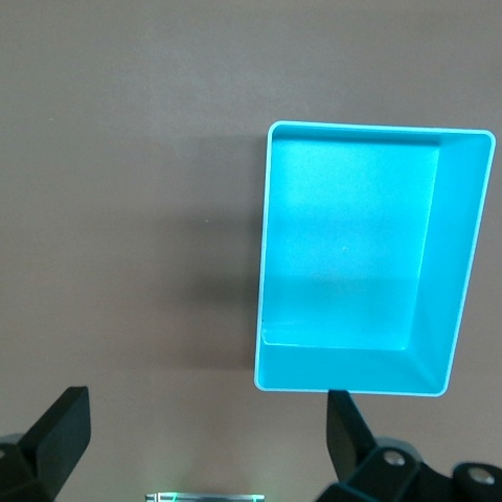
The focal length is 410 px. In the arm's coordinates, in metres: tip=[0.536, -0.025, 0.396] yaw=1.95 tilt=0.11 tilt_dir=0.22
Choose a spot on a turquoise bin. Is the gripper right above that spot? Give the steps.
Turquoise bin: at (374, 206)
Where the gripper would land: (232, 230)
Gap right in the image ~ 0.191 m
Gap up in the image ~ 0.031 m
Image right, in the arm's axes = (cos(yaw), sin(yaw)) = (cos(1.95), sin(1.95)) = (-0.370, 0.929)
Image up, in the arm's axes = (-sin(yaw), cos(yaw)) = (-0.929, -0.370)
Move = gap right * image right + gap up * image up = 0.191 * (-0.370, 0.929) + 0.031 * (-0.929, -0.370) = (-0.099, 0.166) m
New position = tip + move = (0.536, -0.025) + (-0.099, 0.166) = (0.437, 0.141) m
Distance to move = sqrt((-0.099)**2 + 0.166**2) = 0.193 m
Lined up (within 0.02 m)? 0.193 >= 0.02, so no
